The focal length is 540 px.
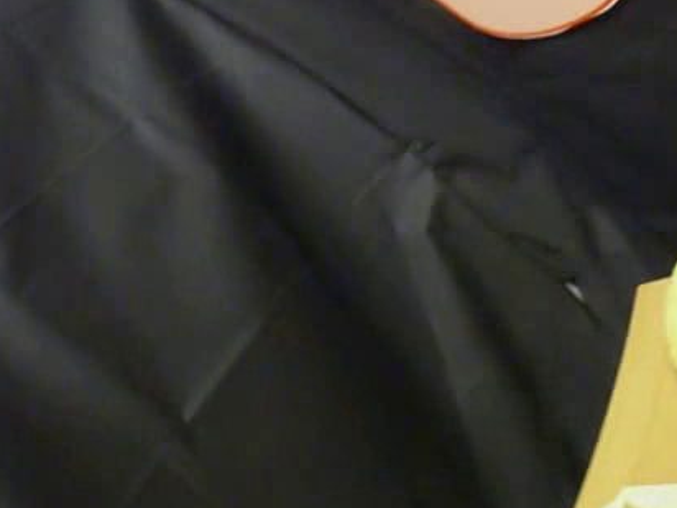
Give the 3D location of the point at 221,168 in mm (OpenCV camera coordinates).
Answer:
(-175, -153, 795)

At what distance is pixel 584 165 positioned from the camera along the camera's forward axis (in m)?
0.806

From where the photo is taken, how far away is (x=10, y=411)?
0.506 meters

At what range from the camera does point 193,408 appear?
2.014 ft

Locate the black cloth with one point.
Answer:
(40, 334)

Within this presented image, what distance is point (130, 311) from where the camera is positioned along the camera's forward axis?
641mm

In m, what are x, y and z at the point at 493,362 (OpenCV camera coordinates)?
(0.260, 0.202, 0.858)

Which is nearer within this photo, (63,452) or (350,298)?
(63,452)

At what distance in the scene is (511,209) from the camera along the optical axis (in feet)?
2.898

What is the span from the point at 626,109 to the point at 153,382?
2.479ft

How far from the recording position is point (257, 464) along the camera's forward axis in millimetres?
614

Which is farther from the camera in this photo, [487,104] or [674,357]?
[487,104]

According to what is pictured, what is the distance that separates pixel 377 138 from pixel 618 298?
0.528m

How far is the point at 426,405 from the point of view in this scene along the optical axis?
83.9 cm

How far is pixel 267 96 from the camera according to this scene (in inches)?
33.99

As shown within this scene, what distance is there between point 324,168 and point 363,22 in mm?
292

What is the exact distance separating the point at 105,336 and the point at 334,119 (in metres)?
0.526
